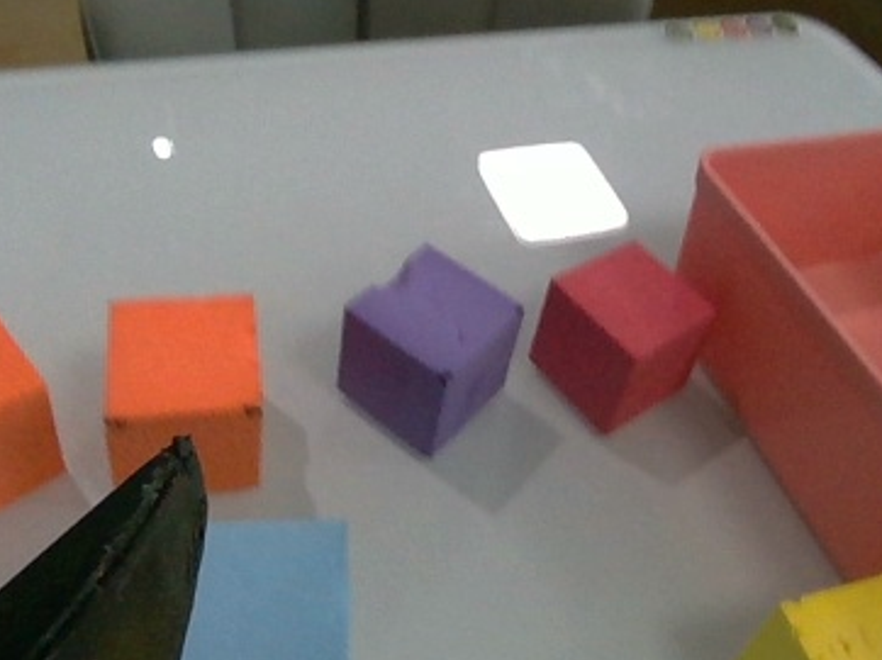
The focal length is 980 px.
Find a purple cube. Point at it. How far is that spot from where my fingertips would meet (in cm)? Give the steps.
Where the fingertips would meet: pixel (571, 431), depth ≈ 10.2 cm
Purple cube: pixel (430, 334), depth ≈ 42.2 cm
Forward = object depth − fingertip depth = 42.2 − 10.2 = 32.0 cm
Right of the fingertips ≈ -3.3 cm
Down from the fingertips ≈ 2.6 cm
Distance = √(forward² + right² + down²) = √(32.0² + (-3.3)² + 2.6²) = 32.3 cm
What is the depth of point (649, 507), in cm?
45.2
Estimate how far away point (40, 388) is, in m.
0.366
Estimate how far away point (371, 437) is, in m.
0.451
